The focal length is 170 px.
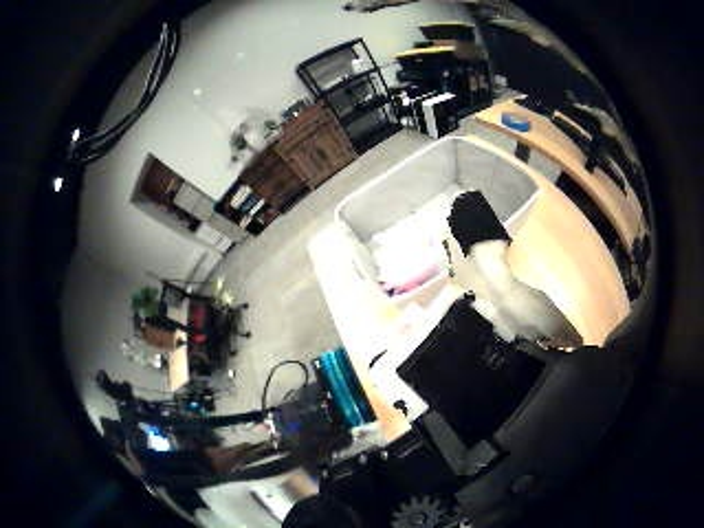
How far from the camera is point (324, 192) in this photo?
79.69 inches

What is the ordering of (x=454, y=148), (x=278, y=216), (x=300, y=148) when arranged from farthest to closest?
(x=278, y=216), (x=300, y=148), (x=454, y=148)

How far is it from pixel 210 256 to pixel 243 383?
8.069 feet

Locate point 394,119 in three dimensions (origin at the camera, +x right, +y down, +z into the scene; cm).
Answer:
(65.1, -208.2, 196.6)

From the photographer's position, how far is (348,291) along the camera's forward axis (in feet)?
1.423

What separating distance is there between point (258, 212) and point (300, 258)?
1.232 m

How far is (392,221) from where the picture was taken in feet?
1.378

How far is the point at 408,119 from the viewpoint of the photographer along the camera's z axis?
1733mm

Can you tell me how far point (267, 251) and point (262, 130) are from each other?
5.108ft

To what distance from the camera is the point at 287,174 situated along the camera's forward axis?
194.1 centimetres

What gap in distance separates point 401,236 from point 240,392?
2301 millimetres

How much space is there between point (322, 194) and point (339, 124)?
907 mm

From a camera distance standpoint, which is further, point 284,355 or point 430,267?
point 284,355

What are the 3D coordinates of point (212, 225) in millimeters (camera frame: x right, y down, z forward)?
(-2179, -535, 2102)

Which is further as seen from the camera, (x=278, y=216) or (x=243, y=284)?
(x=278, y=216)

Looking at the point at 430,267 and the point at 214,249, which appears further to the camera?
the point at 214,249

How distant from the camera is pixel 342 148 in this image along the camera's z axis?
6.131 ft

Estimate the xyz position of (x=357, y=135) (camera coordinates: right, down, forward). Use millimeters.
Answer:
(94, -1834, 2099)

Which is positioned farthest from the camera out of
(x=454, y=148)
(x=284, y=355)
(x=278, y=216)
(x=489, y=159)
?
(x=278, y=216)

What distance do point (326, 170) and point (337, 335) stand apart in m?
1.943

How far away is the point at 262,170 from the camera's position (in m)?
1.763

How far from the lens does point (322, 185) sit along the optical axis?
2135 millimetres

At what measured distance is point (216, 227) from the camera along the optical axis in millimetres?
2165
